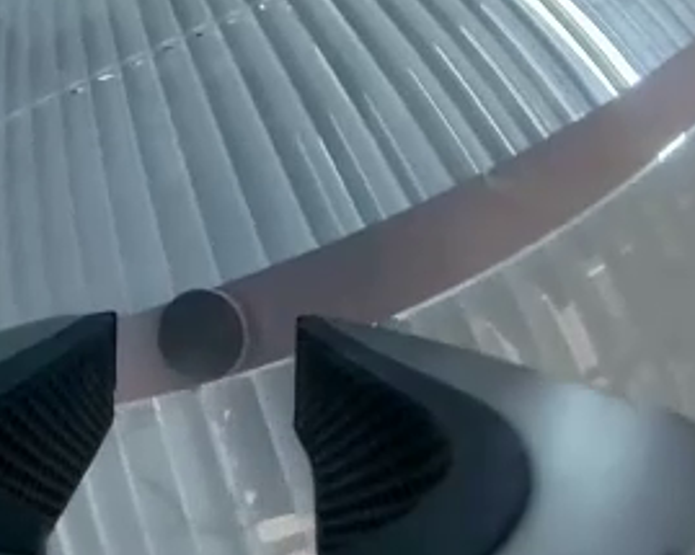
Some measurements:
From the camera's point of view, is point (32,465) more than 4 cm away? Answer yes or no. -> yes
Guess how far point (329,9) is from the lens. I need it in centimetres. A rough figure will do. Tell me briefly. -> 20 cm or so.
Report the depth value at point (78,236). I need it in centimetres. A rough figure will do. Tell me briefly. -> The depth is 17 cm.
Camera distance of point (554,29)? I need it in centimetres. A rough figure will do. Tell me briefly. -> Depth: 19 cm.
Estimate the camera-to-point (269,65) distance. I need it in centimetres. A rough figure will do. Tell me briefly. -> It's about 19 cm away.
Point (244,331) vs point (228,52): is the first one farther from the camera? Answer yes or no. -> no
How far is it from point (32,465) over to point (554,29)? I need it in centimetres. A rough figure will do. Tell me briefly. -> Looks like 28 cm.
